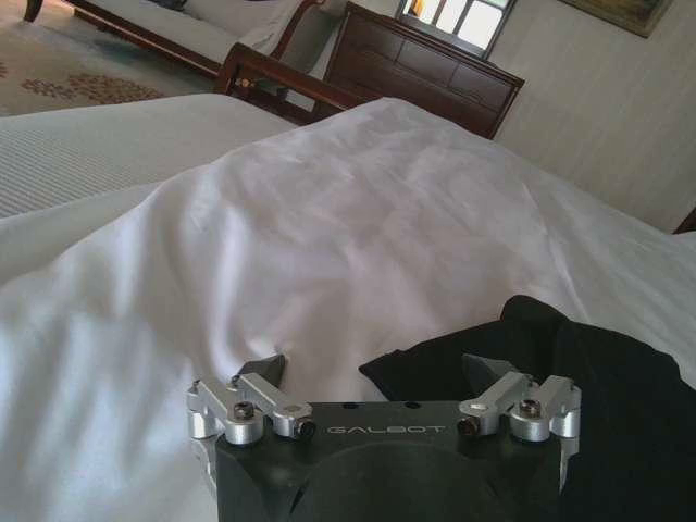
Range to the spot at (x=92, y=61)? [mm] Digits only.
2540
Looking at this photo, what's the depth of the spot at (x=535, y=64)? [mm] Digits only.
2859
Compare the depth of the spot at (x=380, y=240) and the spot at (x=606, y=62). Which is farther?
spot at (x=606, y=62)
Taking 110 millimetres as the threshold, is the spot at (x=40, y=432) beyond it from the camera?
Yep.
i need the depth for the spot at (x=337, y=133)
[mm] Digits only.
713
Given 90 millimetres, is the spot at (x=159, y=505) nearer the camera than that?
Nope.
